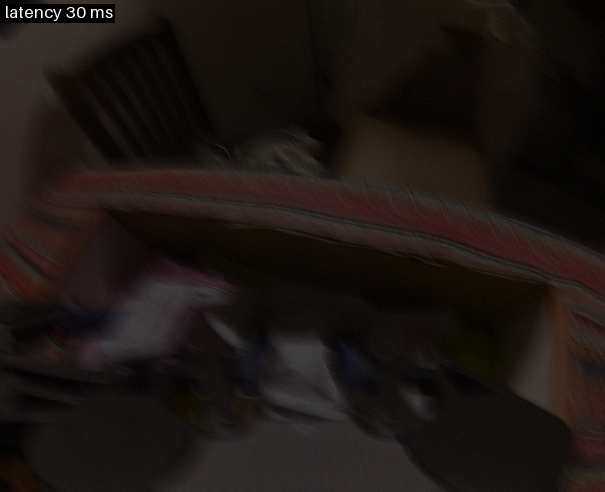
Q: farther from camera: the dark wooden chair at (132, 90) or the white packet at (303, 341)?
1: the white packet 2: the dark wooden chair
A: 2
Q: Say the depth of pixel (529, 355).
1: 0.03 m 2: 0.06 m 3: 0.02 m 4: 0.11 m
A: 4
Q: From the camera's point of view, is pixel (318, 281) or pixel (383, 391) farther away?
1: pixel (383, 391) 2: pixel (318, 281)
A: 2
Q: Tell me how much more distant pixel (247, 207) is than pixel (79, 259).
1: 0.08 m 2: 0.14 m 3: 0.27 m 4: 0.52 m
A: 1
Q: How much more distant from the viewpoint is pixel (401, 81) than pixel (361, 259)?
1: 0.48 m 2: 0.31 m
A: 1
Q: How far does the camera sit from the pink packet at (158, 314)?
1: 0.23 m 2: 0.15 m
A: 2
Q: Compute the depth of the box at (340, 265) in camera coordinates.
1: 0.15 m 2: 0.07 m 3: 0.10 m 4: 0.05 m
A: 1
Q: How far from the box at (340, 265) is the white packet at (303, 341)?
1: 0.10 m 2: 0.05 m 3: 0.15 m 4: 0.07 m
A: 2
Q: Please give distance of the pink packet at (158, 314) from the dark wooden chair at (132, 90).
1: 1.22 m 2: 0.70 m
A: 2
